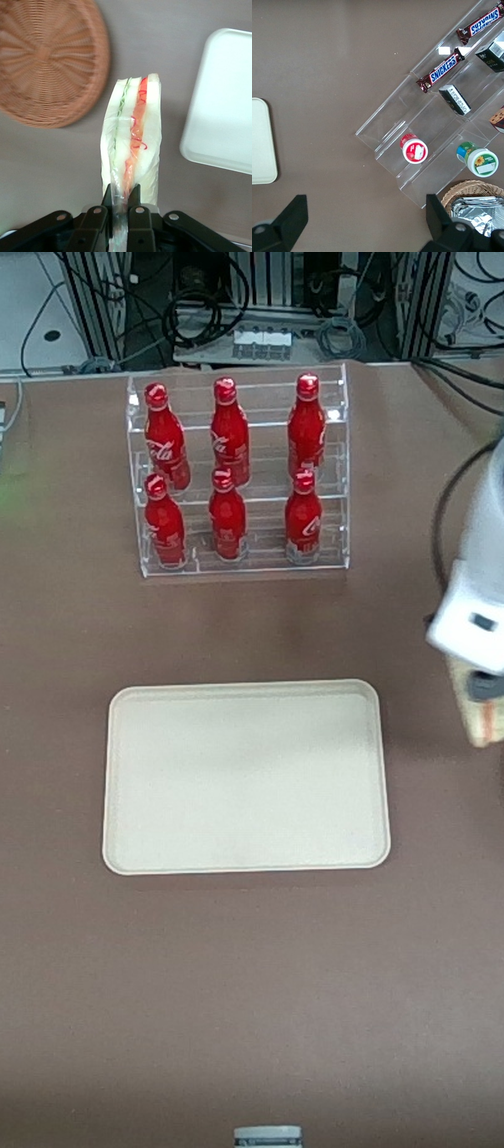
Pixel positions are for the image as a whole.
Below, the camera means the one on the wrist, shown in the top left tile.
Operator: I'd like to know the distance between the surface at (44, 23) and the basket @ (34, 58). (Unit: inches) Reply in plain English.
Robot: The straight-line distance between the surface at (44, 23) and the basket @ (34, 58) is 2.9 in.
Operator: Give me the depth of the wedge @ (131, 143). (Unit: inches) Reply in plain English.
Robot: In camera coordinates, the wedge @ (131, 143) has a depth of 5.9 in.
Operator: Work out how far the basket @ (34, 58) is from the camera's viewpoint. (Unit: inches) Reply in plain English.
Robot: Along the camera's viewing axis, the basket @ (34, 58) is 17.3 in out.
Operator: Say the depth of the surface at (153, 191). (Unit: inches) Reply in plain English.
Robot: The camera is separated from the surface at (153, 191) by 6.1 in.
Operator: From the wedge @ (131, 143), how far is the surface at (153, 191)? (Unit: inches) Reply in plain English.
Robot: Taking depth into account, the wedge @ (131, 143) and the surface at (153, 191) are 1.6 in apart.
